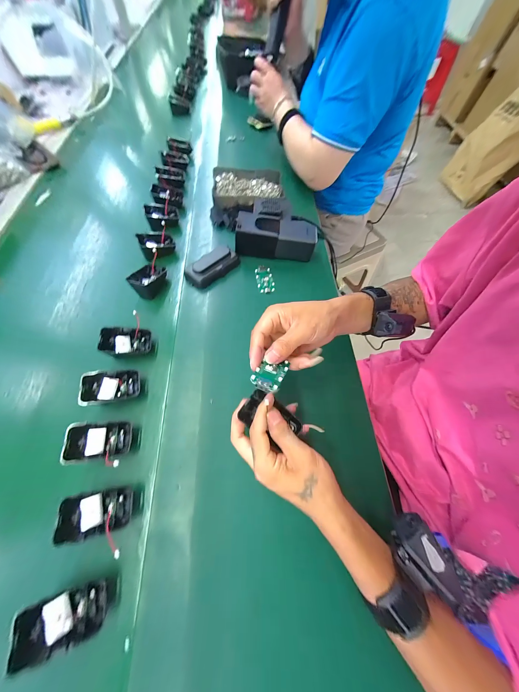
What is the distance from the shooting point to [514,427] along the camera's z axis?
0.21 m

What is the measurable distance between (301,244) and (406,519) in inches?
16.77

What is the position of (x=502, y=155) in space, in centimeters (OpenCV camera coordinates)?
(172.2, -135.3, 154.7)

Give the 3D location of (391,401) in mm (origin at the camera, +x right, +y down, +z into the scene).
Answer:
(233, 98, 385)

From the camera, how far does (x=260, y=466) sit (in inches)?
8.47

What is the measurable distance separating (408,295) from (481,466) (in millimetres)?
243

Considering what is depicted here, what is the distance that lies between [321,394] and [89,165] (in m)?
1.09

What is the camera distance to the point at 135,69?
1.24 m

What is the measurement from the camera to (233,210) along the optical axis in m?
0.47

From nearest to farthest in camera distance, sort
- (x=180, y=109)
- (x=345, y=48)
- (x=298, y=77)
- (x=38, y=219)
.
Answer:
(x=345, y=48) → (x=298, y=77) → (x=38, y=219) → (x=180, y=109)

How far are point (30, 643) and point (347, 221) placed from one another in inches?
36.85

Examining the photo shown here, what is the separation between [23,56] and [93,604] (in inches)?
66.06

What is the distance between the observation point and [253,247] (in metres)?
0.45

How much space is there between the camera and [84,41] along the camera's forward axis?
0.71m

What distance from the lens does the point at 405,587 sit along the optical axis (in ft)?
0.63

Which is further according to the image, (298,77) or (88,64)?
(88,64)

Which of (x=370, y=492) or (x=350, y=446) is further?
(x=350, y=446)

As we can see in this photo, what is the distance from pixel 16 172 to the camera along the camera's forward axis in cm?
54.8

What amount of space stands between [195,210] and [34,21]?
112.7cm

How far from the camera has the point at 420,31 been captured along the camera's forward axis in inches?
14.86

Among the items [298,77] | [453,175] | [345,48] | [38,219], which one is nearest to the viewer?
[345,48]

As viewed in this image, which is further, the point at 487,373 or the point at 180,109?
the point at 180,109

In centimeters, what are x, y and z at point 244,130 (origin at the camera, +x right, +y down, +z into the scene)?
(-5.0, -70.4, 71.2)
